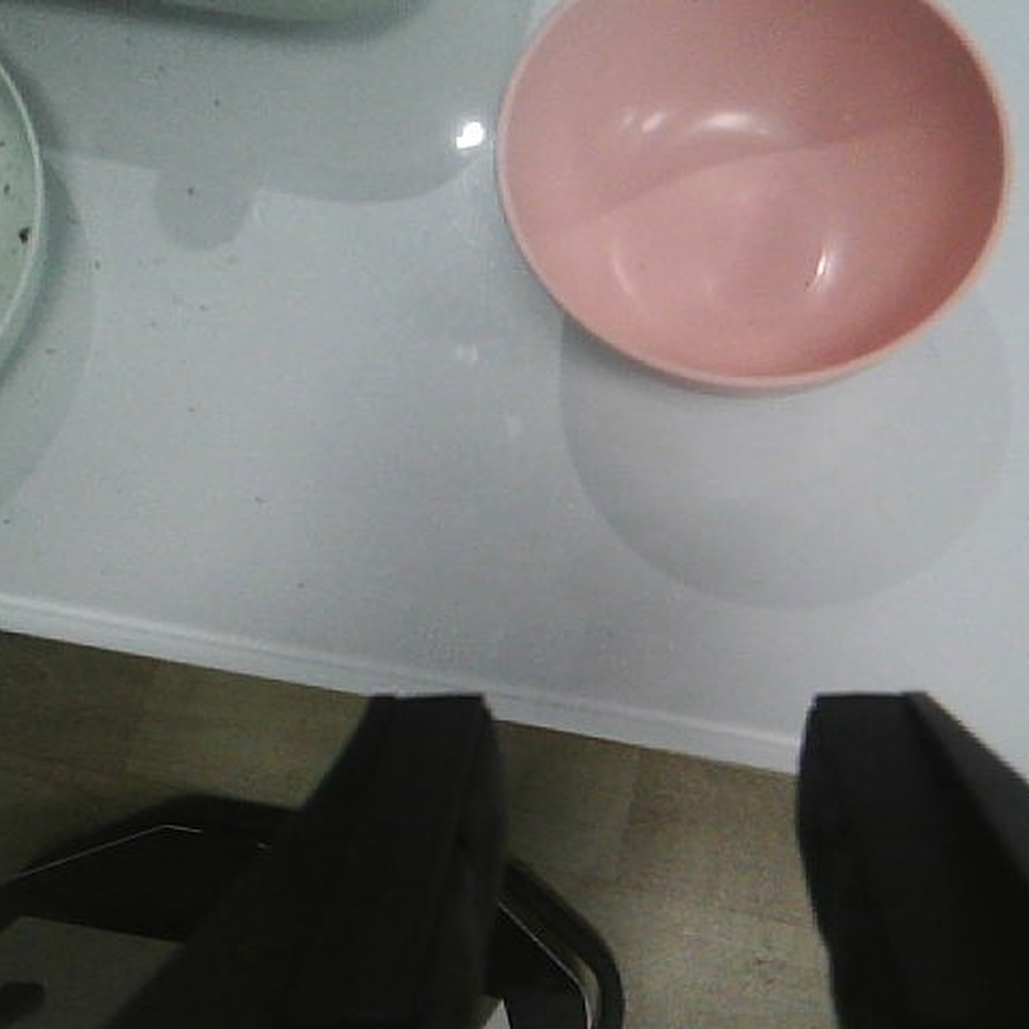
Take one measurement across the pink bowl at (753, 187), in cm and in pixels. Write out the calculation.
Actual size: about 13.1 cm
Opposite edges: (502, 195), (1004, 195)
Apparent size = 1004 - 502 = 502 px
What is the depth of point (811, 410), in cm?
32.0
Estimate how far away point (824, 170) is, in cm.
32.2
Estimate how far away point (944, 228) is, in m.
0.293
